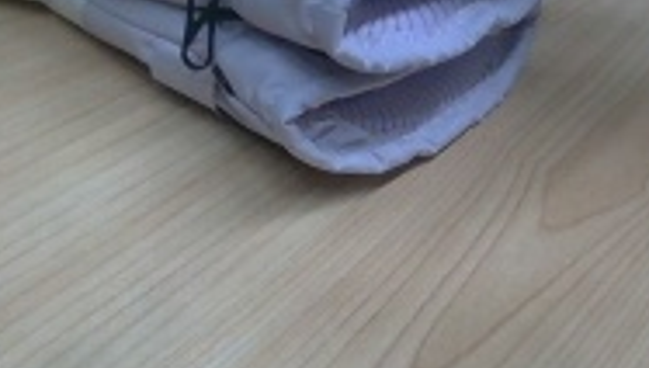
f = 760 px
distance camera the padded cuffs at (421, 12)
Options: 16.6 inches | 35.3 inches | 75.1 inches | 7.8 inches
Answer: 7.8 inches
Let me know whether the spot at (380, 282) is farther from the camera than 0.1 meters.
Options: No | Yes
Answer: Yes
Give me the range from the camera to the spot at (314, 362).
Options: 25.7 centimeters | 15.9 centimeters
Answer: 15.9 centimeters
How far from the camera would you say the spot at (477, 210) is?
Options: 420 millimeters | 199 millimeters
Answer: 199 millimeters
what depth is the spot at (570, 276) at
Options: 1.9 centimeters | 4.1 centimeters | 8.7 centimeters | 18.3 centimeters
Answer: 18.3 centimeters
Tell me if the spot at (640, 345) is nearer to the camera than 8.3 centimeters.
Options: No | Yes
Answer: No
